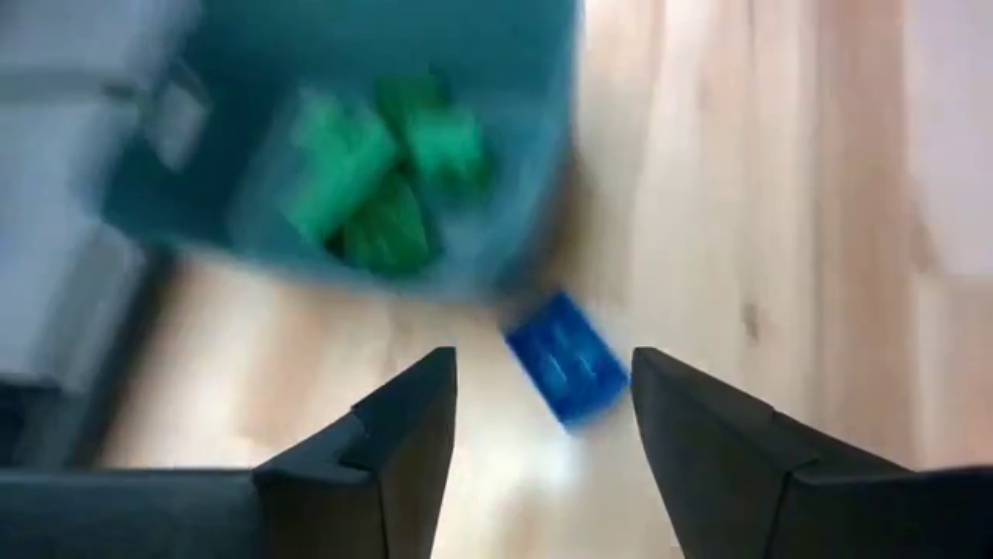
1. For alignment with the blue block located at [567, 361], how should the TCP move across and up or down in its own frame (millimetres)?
You'd move 17 millimetres to the right and 45 millimetres down.
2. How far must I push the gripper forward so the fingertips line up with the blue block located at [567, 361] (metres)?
Approx. 0.086 metres.
